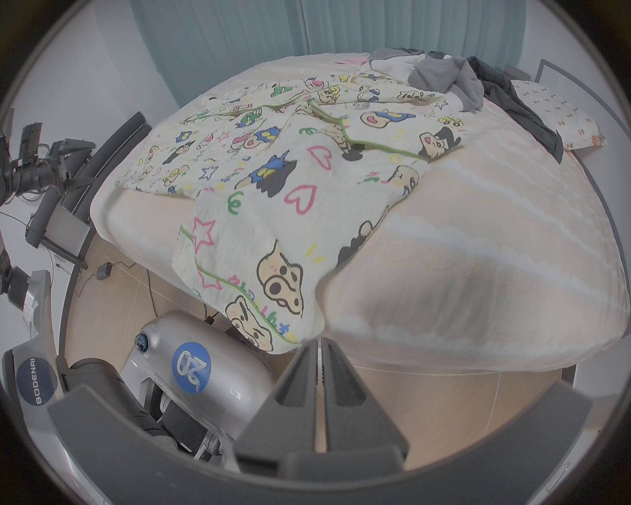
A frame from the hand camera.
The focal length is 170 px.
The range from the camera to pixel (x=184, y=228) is 4.9 inches.
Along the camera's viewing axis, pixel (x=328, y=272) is 4.1 inches out.
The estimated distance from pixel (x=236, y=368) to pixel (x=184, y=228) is 9.6 inches.
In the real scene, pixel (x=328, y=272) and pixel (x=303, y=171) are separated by 3.2 inches, point to point.
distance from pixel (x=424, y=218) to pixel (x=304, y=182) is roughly 3.7 inches
